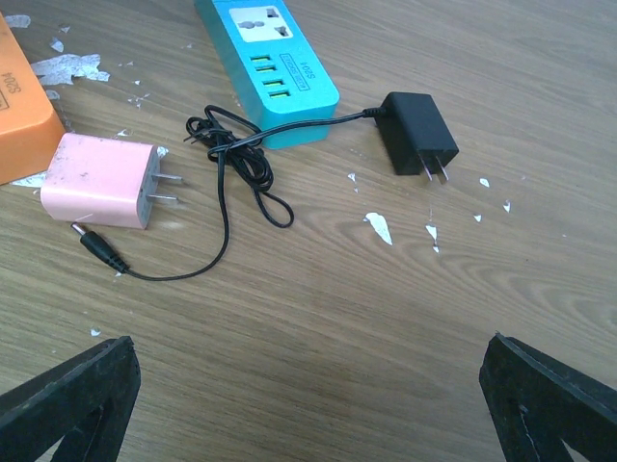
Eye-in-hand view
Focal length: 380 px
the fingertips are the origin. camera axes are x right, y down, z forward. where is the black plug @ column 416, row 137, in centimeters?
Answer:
(6.4, -9.1, 13.2)
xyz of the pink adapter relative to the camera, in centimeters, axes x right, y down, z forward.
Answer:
(-9.7, -2.3, 17.4)
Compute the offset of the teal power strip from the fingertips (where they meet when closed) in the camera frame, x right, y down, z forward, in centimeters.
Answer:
(-1.6, -11.9, 12.6)
